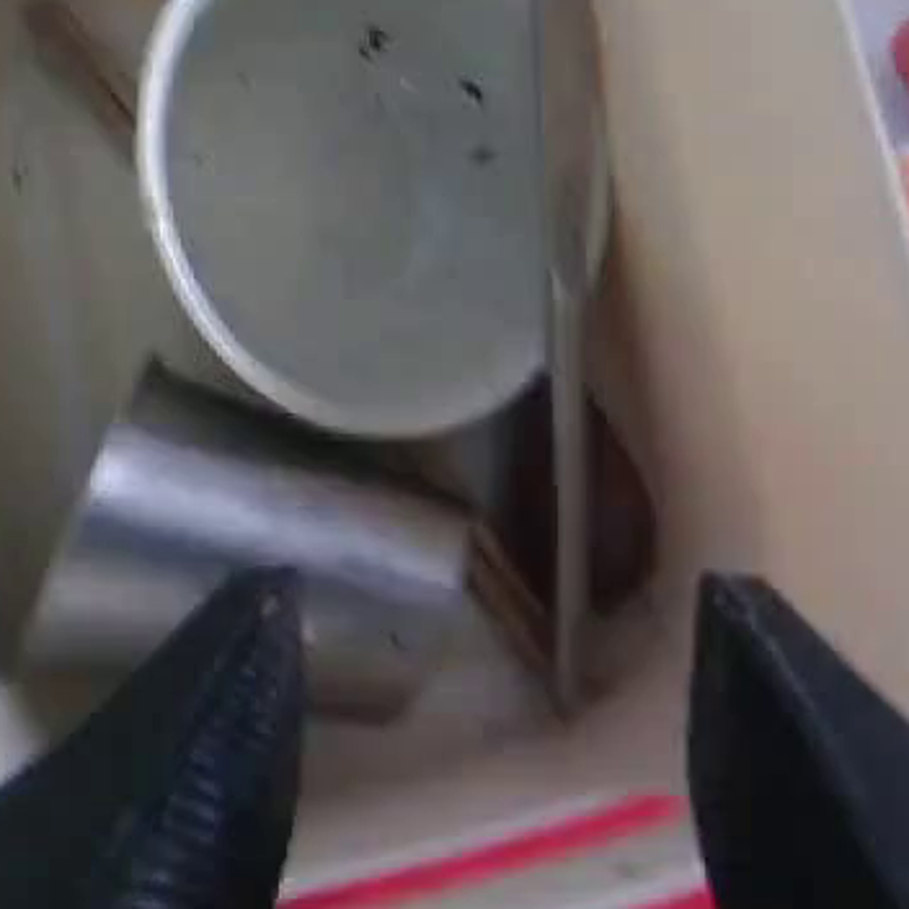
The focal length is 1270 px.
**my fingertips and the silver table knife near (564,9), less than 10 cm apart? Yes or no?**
No

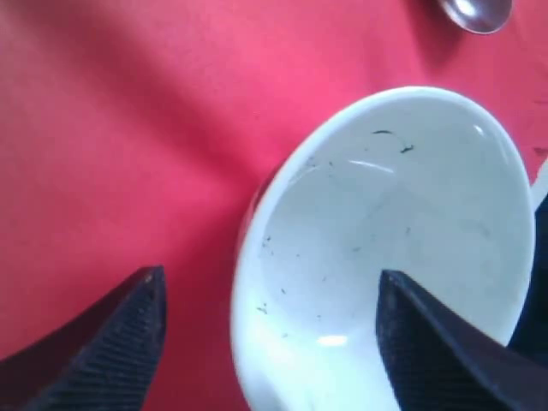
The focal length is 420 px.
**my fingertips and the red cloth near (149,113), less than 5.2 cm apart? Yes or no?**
No

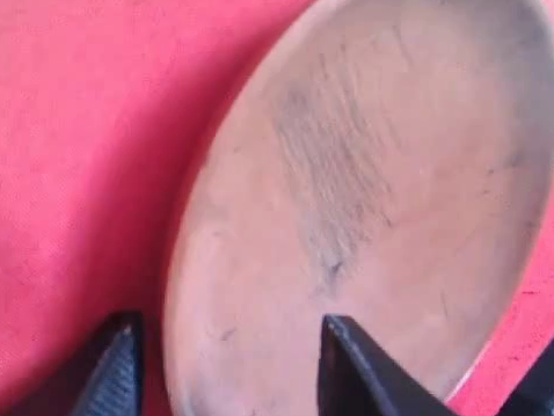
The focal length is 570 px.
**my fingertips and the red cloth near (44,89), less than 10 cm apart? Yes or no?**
Yes

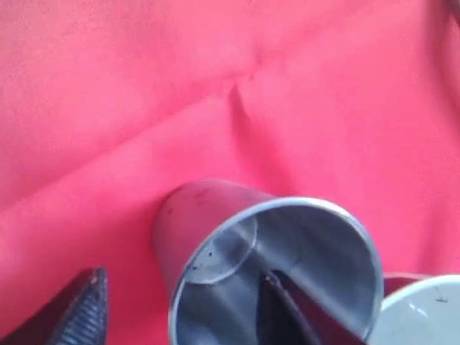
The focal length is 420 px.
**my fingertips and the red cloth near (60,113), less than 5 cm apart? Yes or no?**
No

